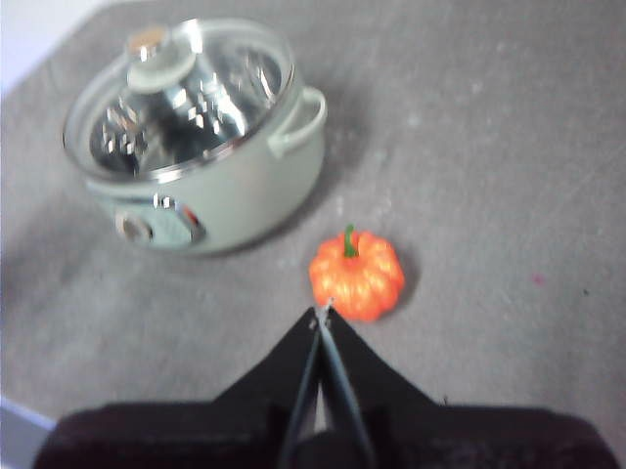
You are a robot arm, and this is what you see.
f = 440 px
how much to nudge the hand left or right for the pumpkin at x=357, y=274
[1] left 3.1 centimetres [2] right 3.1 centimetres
2
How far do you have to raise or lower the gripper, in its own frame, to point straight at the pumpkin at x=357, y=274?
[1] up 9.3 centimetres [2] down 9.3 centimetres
2
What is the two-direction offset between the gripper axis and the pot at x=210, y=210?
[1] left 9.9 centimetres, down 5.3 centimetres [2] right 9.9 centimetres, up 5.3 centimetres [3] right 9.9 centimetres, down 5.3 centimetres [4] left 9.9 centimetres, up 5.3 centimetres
1
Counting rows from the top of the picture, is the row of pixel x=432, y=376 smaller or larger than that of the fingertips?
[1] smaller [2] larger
2
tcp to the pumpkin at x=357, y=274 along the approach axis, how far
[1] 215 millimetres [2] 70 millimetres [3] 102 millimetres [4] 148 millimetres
1
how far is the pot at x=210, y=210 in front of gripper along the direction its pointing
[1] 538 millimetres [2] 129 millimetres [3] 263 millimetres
3
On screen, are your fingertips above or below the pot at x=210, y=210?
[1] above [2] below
2
